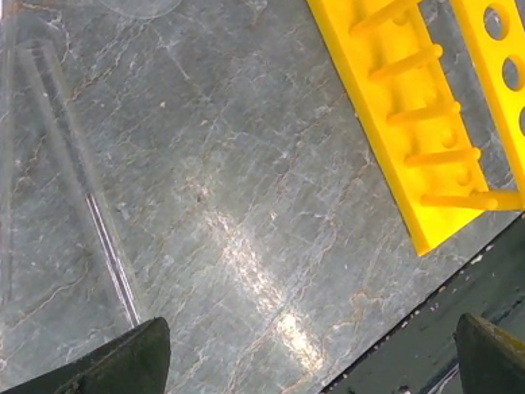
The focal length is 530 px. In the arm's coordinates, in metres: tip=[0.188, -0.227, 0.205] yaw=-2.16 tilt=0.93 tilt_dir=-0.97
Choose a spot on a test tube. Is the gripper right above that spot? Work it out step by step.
Test tube: pixel (38, 58)
Spot straight below the gripper: (172, 281)
Error right in the image ≈ -0.071 m
Error up in the image ≈ 0.123 m
Image right, in the arm's axes = (cos(yaw), sin(yaw)) = (cos(-2.16), sin(-2.16)) = (-0.556, -0.831)
Image up, in the arm's axes = (-sin(yaw), cos(yaw)) = (0.831, -0.556)
Move = error right · image right + error up · image up = -0.071 · (-0.556, -0.831) + 0.123 · (0.831, -0.556) = (0.142, -0.009) m
Goal = tip + move = (0.188, -0.227) + (0.142, -0.009) = (0.330, -0.236) m
Length of the move = √(0.142² + (-0.009)²) = 0.142 m
Lined up (within 0.02 m)? 0.142 ≥ 0.02, so no
